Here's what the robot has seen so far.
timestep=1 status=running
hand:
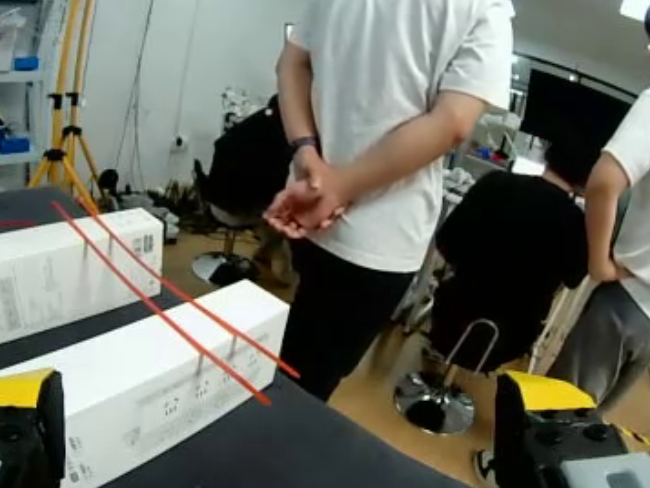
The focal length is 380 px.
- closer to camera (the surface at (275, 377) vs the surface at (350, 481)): The surface at (350, 481).
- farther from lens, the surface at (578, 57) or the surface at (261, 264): The surface at (578, 57).
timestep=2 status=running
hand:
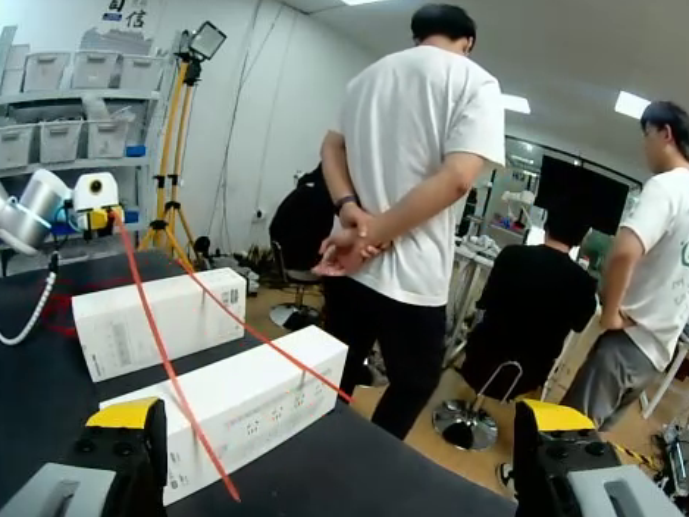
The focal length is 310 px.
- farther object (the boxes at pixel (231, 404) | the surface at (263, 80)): The surface at (263, 80).
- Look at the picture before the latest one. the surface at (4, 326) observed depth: 12.2 in.
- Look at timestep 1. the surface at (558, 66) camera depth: 168.1 in.
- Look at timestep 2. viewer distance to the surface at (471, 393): 65.8 in.
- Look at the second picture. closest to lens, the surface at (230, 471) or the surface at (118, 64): The surface at (230, 471).
